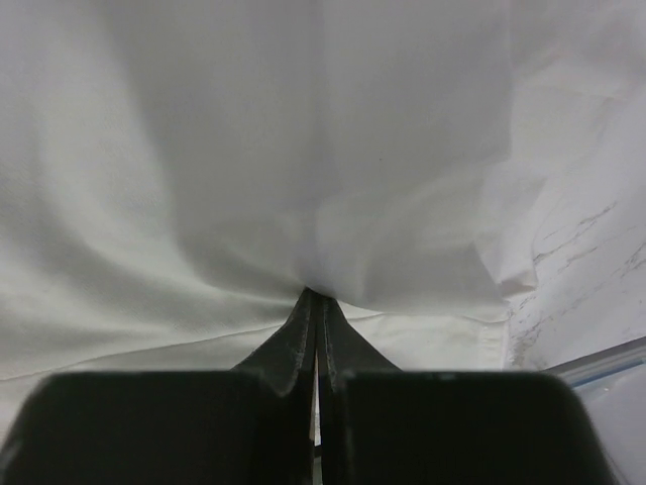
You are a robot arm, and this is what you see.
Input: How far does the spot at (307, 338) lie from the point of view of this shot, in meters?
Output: 0.097 m
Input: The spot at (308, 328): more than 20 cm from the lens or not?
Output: No
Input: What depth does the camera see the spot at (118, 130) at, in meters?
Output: 0.088 m
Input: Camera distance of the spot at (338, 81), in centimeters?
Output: 9.0 cm
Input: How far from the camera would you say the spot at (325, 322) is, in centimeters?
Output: 10.8 cm
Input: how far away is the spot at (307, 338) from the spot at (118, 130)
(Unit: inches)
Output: 2.6 in
